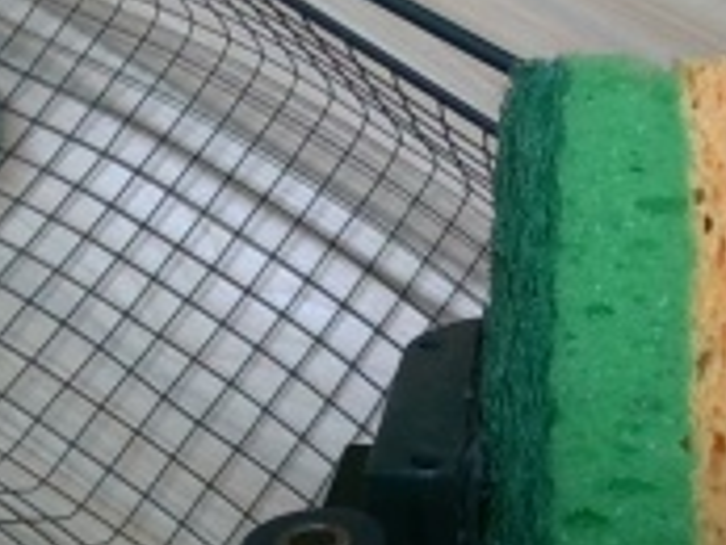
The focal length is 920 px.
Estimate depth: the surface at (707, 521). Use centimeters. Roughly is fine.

7 cm

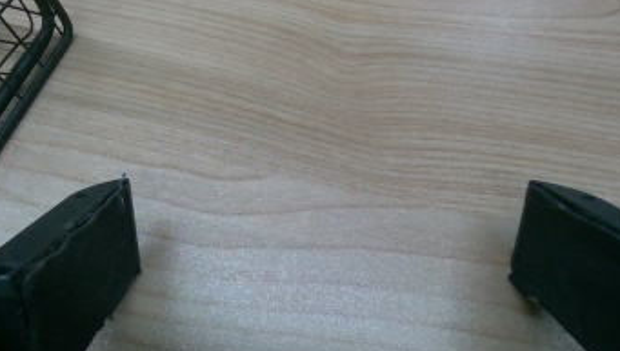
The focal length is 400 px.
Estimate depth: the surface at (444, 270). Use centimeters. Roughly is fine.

10 cm

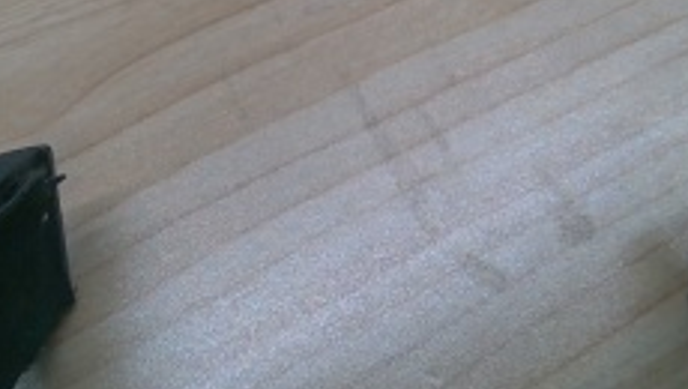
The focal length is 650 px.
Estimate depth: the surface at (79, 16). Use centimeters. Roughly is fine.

11 cm

